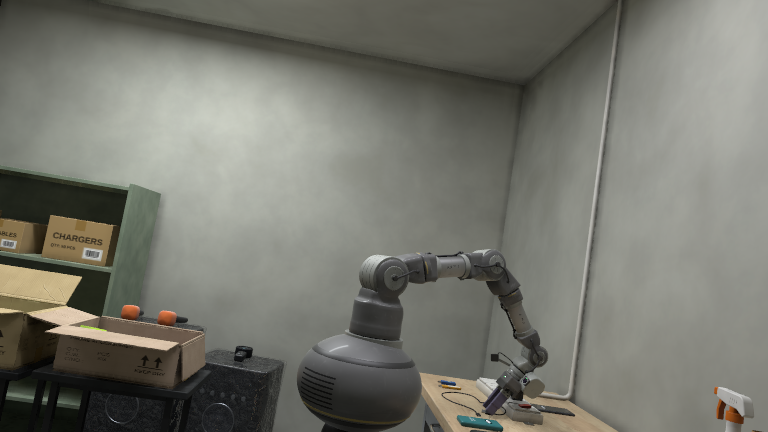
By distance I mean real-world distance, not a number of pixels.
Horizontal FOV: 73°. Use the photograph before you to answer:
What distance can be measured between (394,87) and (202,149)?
125.8 cm

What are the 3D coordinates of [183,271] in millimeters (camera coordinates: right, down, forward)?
(-1204, 333, 3144)

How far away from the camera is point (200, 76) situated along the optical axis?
3.244 meters

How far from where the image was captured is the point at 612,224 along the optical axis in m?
2.008

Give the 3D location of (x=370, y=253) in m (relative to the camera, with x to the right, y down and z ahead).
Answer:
(-0.084, 0.233, 3.253)

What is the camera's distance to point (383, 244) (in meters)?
3.264

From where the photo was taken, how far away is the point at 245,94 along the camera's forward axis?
3261 mm

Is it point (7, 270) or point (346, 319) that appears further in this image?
point (346, 319)

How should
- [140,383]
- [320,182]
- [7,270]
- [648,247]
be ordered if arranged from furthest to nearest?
[320,182]
[7,270]
[140,383]
[648,247]

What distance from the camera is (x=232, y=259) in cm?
317.5

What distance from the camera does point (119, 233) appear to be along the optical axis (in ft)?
8.846

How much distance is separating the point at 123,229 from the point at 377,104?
1.643 m

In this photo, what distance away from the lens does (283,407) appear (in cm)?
313.5

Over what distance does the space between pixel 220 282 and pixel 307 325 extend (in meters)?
0.585

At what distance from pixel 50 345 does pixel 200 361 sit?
0.643 m

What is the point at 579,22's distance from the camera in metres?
2.530

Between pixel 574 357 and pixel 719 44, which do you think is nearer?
pixel 719 44

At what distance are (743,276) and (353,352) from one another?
100.3 cm

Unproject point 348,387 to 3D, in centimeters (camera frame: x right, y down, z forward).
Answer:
(-8.5, 41.3, 126.1)

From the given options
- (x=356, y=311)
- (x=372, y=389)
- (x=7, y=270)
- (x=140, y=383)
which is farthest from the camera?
(x=7, y=270)

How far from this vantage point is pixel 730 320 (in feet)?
4.396

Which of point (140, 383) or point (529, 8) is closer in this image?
point (140, 383)

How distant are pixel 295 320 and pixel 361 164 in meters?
1.043
